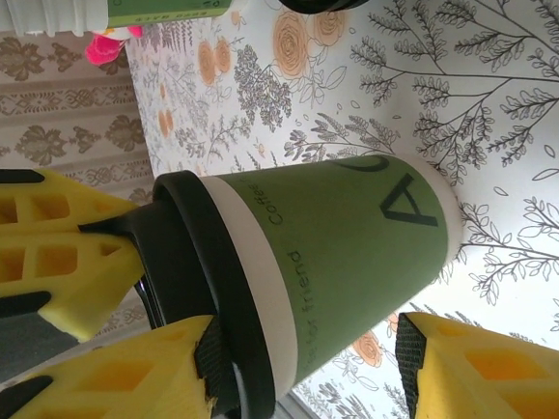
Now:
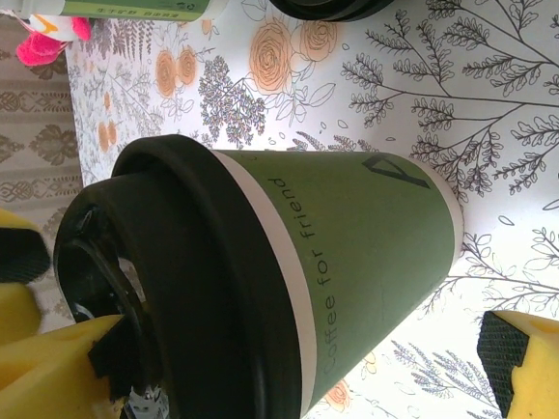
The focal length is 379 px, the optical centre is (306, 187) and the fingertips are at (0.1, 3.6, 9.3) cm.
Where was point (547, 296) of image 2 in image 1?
[540, 262]
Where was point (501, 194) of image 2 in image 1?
[495, 166]
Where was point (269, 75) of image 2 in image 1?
[291, 61]
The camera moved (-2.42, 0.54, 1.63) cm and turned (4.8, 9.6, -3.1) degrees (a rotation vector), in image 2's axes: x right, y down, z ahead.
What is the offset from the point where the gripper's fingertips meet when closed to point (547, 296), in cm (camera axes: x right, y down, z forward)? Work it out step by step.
Match in image 1: (540, 262)
Lens distortion: small
Without the rotation = (540, 262) rotated by (-4.8, -9.6, 3.1) degrees = (459, 298)
Shift in x = 459 - 547 = -88 px
Pixels from centre = 459 - 306 = 153 px
Depth = (focal length * move right - pixels from centre * move ahead) / shift = (379 * (-2.42) - 153 * 1.63) / (-88) = (-917.18 - 249.39) / (-88) = -1166.57 / (-88) = 13.3 cm
Right of the camera ~ 8.6 cm
Down from the camera ~ 3.9 cm
Offset = (right, down, depth) - fingertips = (8.6, 3.9, 13.3) - (0.1, 3.6, 9.3) = (8.5, 0.3, 4.0) cm
Is that point where the fingertips would close? no
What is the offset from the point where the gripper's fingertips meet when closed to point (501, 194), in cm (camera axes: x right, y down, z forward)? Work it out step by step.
Match in image 1: (495, 166)
Lens distortion: small
Without the rotation = (495, 166) rotated by (-4.8, -9.6, 3.1) degrees = (421, 206)
Shift in x = 421 - 501 = -80 px
Pixels from centre = 421 - 306 = 115 px
Depth = (focal length * move right - pixels from centre * move ahead) / shift = (379 * (-2.42) - 115 * 1.63) / (-80) = (-917.18 - 187.45) / (-80) = -1104.63 / (-80) = 13.8 cm
Right of the camera = (x - centre x) * depth / focal length = (501 - 306) * 13.8 / 379 = 7.1 cm
Down from the camera = (y - centre y) * depth / focal length = (194 - 187) * 13.8 / 379 = 0.3 cm
Offset = (right, down, depth) - fingertips = (7.1, 0.3, 13.8) - (0.1, 3.6, 9.3) = (7.0, -3.3, 4.5) cm
Is that point where the fingertips would close? no
